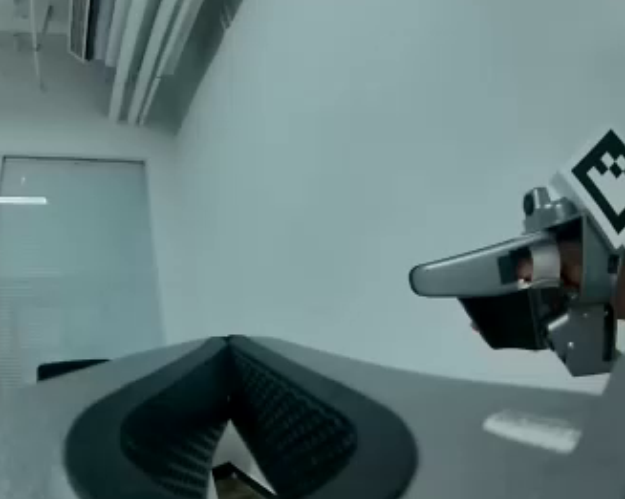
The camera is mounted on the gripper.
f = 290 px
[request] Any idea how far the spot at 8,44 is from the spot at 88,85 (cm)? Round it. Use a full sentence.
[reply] The segment joining the spot at 8,44 and the spot at 88,85 has a length of 100cm.
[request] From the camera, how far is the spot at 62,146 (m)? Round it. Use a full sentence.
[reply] Along the camera's viewing axis, the spot at 62,146 is 1.66m out.
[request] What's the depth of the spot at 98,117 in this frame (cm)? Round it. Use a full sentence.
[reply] The spot at 98,117 has a depth from the camera of 194cm.
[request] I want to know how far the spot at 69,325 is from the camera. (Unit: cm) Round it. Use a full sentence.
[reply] From where the picture was taken, the spot at 69,325 is about 151cm away.
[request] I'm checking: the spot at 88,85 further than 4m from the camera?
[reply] Nope
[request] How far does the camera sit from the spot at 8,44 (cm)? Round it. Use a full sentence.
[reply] Relative to the camera, the spot at 8,44 sits at a depth of 129cm.
